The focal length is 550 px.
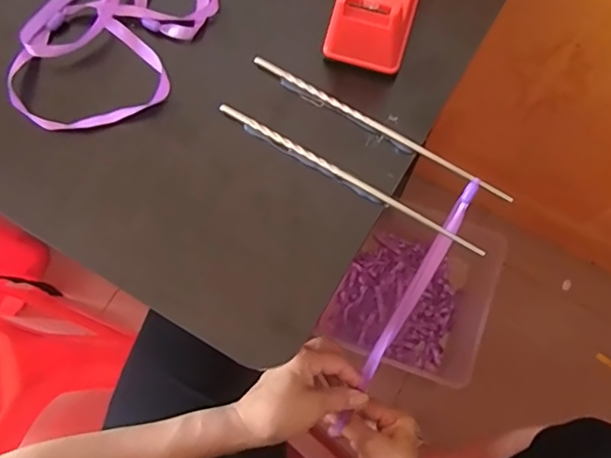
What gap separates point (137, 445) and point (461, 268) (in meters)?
0.857

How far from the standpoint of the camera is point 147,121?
16.79 inches

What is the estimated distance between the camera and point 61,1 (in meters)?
0.448

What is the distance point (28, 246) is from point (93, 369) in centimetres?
47.2

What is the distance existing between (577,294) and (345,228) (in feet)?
3.178

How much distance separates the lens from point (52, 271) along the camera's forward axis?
1164mm

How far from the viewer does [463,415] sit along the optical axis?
126.7cm

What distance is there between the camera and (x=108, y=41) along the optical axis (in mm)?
455

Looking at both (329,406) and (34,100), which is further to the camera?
(329,406)

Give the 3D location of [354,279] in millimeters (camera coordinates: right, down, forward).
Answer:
(105, 107, 1154)

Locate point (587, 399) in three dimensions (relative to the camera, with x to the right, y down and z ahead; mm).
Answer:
(600, 362, 1132)

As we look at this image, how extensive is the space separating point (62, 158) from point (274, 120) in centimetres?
16.2

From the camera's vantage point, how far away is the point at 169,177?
16.33 inches

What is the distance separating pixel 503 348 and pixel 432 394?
0.201 m

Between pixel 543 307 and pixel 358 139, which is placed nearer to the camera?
pixel 358 139

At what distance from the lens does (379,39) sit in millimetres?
383

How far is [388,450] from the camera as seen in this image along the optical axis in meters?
0.508

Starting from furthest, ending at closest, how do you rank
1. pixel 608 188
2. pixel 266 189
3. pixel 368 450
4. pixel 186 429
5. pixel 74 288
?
pixel 74 288
pixel 608 188
pixel 368 450
pixel 186 429
pixel 266 189

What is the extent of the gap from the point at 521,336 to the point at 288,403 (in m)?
0.933

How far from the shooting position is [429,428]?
1.289 metres

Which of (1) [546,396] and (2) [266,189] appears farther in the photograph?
(1) [546,396]

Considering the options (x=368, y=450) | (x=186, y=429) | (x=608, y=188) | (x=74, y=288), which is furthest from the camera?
(x=74, y=288)

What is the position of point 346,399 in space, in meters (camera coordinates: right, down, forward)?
(0.038, 0.156, 0.499)
